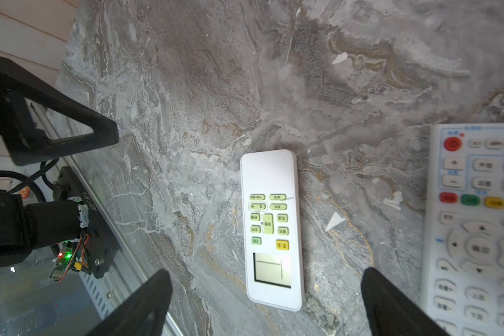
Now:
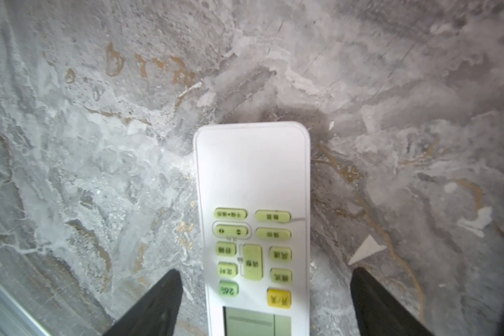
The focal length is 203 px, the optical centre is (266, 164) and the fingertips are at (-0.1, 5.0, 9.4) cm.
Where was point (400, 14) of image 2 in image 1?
[336, 96]
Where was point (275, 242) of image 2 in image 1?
[279, 211]
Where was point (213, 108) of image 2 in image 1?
[251, 146]
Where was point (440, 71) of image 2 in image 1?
[359, 120]
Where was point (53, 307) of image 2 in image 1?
[159, 268]
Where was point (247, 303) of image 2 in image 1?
[266, 249]
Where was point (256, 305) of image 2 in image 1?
[270, 249]
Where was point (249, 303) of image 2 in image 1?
[267, 249]
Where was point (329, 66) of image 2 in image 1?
[305, 122]
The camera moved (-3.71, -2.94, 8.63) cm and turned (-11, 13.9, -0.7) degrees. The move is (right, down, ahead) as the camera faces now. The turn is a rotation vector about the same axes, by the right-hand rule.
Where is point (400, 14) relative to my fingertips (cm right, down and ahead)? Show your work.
Match in image 1: (336, 96)
Lens distortion: small
With the camera's turn undone = (336, 96) rotated by (11, -13.9, 0.7) degrees = (289, 55)
Disparity in x = 289 − 400 = -111 px
Pixels from centre = 289 − 266 = 23 px
Depth = (focal length × move right − pixels from centre × move ahead) / disparity = (203 × (-3.71) − 23 × 8.63) / (-111) = (-753.13 − 198.49) / (-111) = -951.62 / (-111) = 8.6 cm
Right of the camera ≈ 5.7 cm
Down from the camera ≈ -5.9 cm
From the fingertips = (right, down, depth) − fingertips = (5.7, -5.9, 8.6) − (-0.1, 5.0, 9.4) = (5.8, -10.9, -0.8) cm
Would closing now pinch that exact spot? no
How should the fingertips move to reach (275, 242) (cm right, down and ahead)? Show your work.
Match in image 1: (279, 211)
Lens distortion: small
With the camera's turn undone = (279, 211) rotated by (11, -13.9, 0.7) degrees = (229, 171)
Disparity in y = 171 − 242 = -71 px
Pixels from centre = 171 − 164 = 7 px
Depth = (focal length × move down − pixels from centre × move ahead) / disparity = (203 × (-2.94) − 7 × 8.63) / (-71) = (-596.82 − 60.41) / (-71) = -657.23 / (-71) = 9.3 cm
Right of the camera ≈ 0.4 cm
Down from the camera ≈ 3.3 cm
From the fingertips = (right, down, depth) − fingertips = (0.4, 3.3, 9.3) − (-0.1, 5.0, 9.4) = (0.5, -1.7, -0.1) cm
Would closing now pinch that exact spot? maybe
